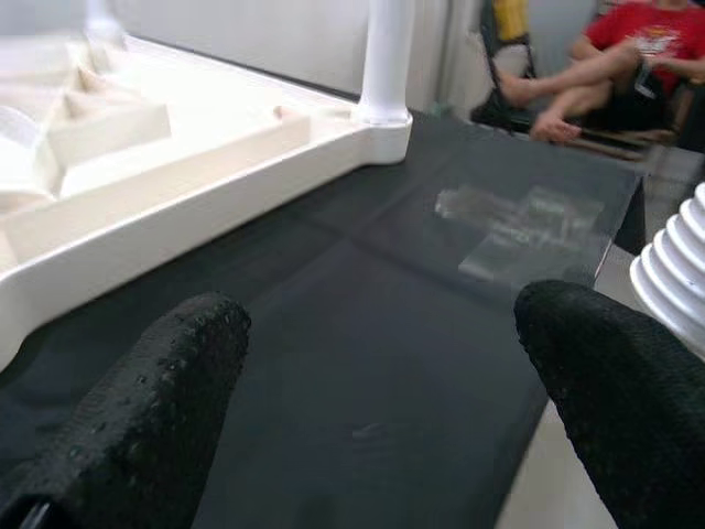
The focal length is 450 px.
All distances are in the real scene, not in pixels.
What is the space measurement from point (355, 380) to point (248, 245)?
4.99 inches

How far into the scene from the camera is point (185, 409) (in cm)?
6.7

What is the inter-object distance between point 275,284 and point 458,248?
133 mm

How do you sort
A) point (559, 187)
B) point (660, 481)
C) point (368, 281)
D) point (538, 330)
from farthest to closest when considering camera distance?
1. point (559, 187)
2. point (368, 281)
3. point (538, 330)
4. point (660, 481)

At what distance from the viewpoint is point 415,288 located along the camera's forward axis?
27.6 cm

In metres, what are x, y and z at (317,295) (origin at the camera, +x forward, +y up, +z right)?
(0.262, -0.019, -0.022)

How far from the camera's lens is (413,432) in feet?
0.636

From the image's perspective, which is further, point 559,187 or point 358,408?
point 559,187

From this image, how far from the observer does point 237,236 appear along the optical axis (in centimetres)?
30.2

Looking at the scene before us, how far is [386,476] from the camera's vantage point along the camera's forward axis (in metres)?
0.177

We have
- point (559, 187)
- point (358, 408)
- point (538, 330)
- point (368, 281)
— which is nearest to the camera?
point (538, 330)

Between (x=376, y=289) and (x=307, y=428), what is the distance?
0.103m

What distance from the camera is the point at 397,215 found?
13.74 inches

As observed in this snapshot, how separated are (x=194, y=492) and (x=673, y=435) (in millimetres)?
69

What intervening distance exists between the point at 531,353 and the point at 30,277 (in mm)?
210

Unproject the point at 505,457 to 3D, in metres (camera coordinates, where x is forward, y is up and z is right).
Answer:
(0.188, -0.082, 0.063)

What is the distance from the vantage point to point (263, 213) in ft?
1.052

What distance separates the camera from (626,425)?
67mm

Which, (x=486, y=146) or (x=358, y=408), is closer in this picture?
(x=358, y=408)

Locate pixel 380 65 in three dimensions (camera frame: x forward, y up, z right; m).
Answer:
(0.375, 0.165, 0.020)

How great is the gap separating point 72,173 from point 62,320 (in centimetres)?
15.3

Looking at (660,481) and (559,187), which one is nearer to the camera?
(660,481)

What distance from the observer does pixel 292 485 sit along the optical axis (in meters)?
0.170
